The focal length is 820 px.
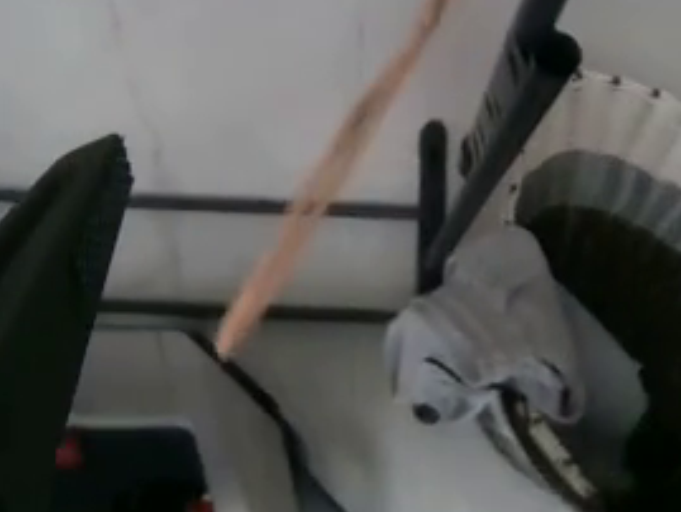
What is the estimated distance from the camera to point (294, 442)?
959mm

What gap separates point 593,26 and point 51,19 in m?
0.787

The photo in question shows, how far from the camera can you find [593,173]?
882 millimetres

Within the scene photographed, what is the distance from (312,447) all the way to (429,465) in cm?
15.1

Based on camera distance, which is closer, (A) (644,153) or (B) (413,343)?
(B) (413,343)

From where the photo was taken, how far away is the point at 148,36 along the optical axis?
3.868 feet

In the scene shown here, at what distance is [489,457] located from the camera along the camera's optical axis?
107.8 cm

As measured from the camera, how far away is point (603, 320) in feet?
3.382

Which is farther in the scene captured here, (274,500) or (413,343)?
(274,500)

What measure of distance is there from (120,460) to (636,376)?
24.33 inches

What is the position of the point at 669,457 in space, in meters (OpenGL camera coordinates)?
(0.396, -0.239, -0.988)

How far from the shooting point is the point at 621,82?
0.706 m

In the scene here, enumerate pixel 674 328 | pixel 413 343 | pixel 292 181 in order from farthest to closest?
pixel 292 181, pixel 674 328, pixel 413 343

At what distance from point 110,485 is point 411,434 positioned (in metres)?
0.388

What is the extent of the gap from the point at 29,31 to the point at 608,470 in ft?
3.254

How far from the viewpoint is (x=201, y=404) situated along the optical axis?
855mm

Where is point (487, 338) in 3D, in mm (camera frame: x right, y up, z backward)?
(110, -59, -609)

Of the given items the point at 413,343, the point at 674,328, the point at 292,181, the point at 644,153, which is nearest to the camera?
the point at 413,343

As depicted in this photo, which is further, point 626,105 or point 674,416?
point 674,416

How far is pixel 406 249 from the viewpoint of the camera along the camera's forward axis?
1.121 meters

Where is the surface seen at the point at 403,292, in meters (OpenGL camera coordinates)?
(0.089, -0.047, -1.112)

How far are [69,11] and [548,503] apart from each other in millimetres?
945

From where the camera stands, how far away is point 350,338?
1.104m
